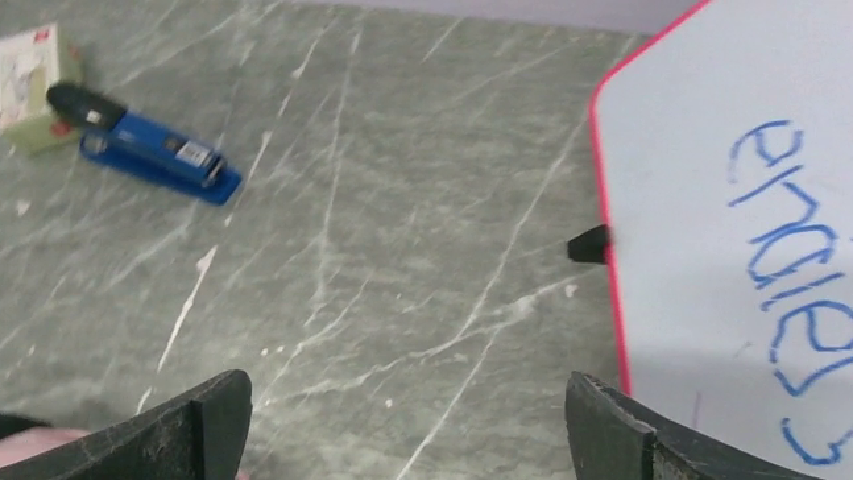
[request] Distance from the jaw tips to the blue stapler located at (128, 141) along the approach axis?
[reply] 28.7 centimetres
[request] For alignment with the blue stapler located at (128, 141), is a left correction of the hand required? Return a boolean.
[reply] True
